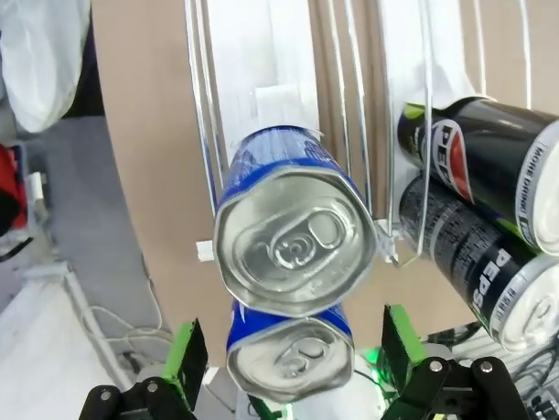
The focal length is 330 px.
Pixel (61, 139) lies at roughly 106 centimetres from the camera.
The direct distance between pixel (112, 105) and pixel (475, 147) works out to 23 centimetres.
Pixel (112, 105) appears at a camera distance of 21 centimetres.
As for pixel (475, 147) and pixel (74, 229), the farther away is pixel (74, 229).
